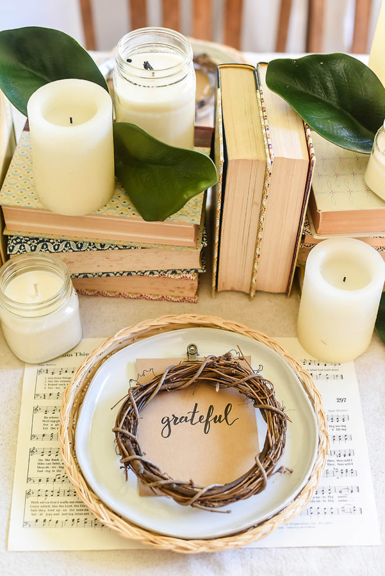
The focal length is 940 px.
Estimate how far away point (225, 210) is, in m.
0.93
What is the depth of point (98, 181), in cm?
90.2
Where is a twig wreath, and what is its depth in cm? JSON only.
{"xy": [219, 379], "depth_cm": 89.1}
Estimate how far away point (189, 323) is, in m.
0.94
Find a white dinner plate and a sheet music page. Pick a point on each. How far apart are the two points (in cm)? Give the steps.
White dinner plate: pixel (165, 507), depth ≈ 84.0 cm
Sheet music page: pixel (83, 531), depth ≈ 84.5 cm
Gap across the image ≈ 7.7 cm
Depth gap = 84.5 − 84.0 = 0.5 cm
Total distance = √(gap across the image² + depth gap²) = √(7.7² + 0.5²) = 7.7 cm
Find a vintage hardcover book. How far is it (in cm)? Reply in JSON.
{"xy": [283, 189], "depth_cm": 90.5}
